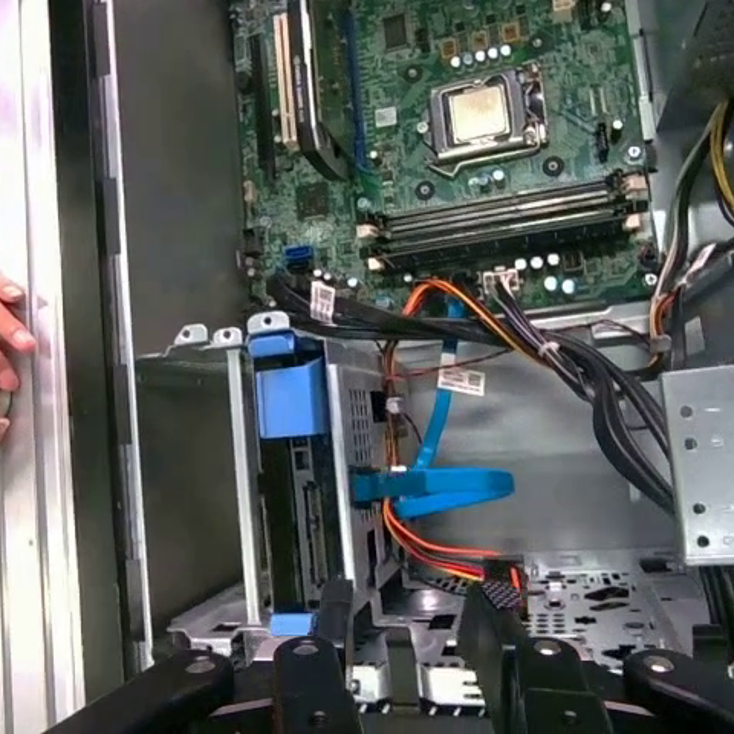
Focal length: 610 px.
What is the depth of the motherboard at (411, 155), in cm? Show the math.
Actual size ≈ 25.1 cm
Endpoints: (242, 155), (644, 155)
Size in the image = 644 − 242 = 402 px
Depth = focal length × actual size / size in the image = 610 × 25.1 / 402 = 38.1 cm
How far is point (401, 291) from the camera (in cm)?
36.9
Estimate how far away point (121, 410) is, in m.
0.240
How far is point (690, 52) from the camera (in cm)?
27.0
